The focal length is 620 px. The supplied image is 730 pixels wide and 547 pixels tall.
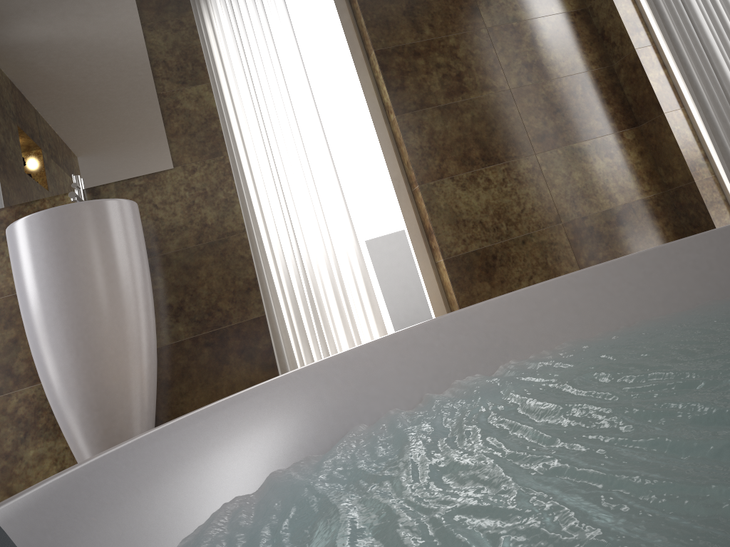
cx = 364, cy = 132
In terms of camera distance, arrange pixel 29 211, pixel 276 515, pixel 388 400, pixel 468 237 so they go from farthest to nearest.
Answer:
pixel 468 237, pixel 29 211, pixel 388 400, pixel 276 515

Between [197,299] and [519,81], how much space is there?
1.88m

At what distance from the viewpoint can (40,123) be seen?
264cm

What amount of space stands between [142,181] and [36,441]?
40.9 inches

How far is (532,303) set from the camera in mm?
1392

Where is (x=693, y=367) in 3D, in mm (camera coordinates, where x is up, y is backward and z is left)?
(-309, -805, -429)

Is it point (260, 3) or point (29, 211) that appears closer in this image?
point (29, 211)

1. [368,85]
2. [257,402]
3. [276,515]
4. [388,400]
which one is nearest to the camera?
[276,515]

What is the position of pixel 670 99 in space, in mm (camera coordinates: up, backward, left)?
(163, -3081, -1528)

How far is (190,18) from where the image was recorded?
293 centimetres

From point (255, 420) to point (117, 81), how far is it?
210cm

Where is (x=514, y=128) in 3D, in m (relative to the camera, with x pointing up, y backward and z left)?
(0.02, -3.08, -0.75)

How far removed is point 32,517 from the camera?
63cm

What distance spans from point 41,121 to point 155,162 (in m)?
0.51

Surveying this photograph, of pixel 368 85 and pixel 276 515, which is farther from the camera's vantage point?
pixel 368 85

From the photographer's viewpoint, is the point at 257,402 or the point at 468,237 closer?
the point at 257,402

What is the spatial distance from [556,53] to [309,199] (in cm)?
156

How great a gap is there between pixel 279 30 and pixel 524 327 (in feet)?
6.61

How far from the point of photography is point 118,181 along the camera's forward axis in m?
2.63

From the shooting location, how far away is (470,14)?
10.7 feet

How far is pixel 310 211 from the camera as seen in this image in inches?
107

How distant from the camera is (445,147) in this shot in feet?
9.78

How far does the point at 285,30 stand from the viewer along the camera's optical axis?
2999 millimetres
